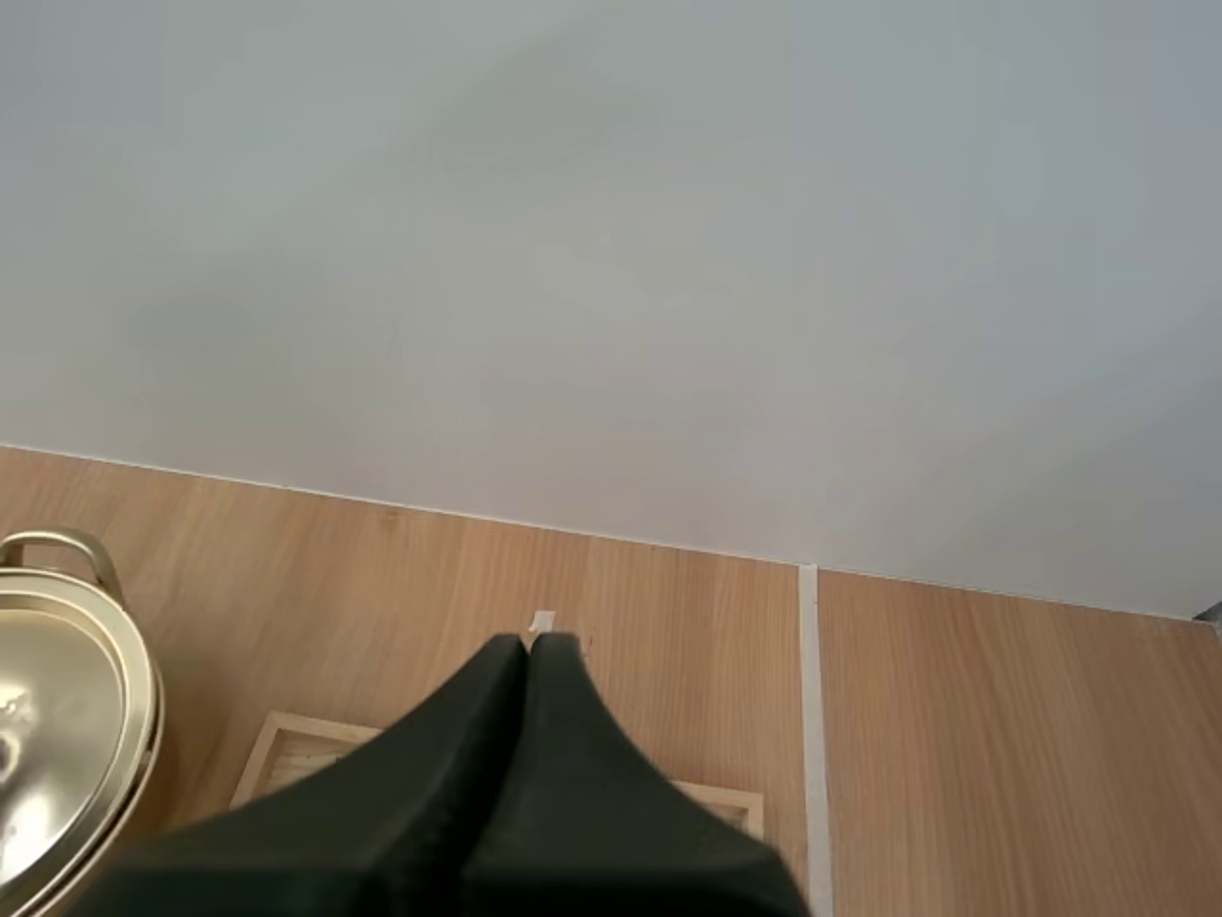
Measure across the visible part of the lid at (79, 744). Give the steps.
Physical size ~ 15.0 cm
Endpoints: (79, 533), (79, 860)
Size in pixels = 860 - 533 = 327 px
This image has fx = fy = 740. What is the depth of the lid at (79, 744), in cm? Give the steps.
Depth = focal length * physical size / size in pixels = 740 * 15.0 / 327 = 33.9 cm
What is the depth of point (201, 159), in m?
0.292
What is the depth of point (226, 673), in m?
0.419
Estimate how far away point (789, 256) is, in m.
0.295
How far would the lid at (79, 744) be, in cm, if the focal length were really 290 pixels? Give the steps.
Depth = focal length * physical size / size in pixels = 290 * 15.0 / 327 = 13.3 cm
